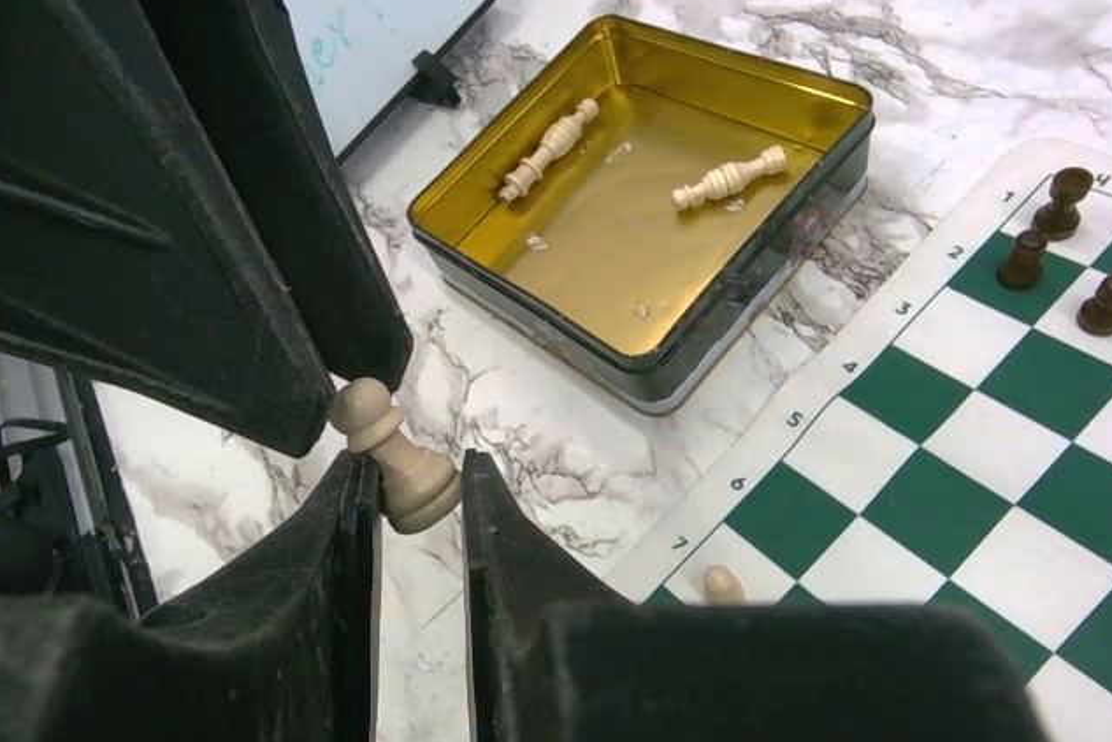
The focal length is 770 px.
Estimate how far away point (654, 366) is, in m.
0.324
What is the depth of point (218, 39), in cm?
13.0
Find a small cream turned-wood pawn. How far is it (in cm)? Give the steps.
Position in the image: (728, 180)
Edge pixels: (671, 199), (786, 158)
Size in the image = sqrt((786 - 671)^2 + (199 - 158)^2) = 122 px
Physical size: about 5.9 cm
Distance = focal length * physical size / size in the image = 770 * 5.9 / 122 = 37.2 cm
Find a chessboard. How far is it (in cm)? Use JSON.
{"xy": [956, 472], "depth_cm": 29.8}
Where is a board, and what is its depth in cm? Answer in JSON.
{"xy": [387, 0], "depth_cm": 50.3}
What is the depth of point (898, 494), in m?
0.302
